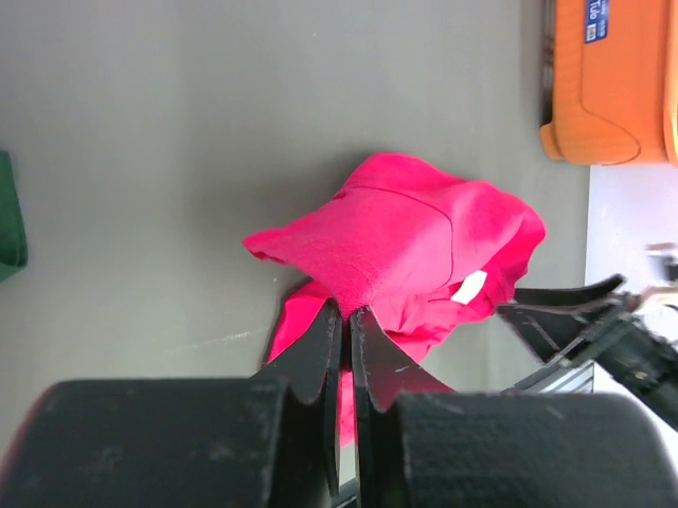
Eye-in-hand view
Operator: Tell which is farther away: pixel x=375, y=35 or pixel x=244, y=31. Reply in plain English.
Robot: Of pixel x=375, y=35 and pixel x=244, y=31, the one farther from the camera is pixel x=375, y=35.
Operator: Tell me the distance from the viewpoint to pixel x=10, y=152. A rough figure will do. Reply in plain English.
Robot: The camera is separated from pixel x=10, y=152 by 23 cm.
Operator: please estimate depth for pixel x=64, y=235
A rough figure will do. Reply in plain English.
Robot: Pixel x=64, y=235 has a depth from the camera of 25 cm.
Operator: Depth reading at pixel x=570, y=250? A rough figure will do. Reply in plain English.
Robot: The camera is separated from pixel x=570, y=250 by 72 cm.
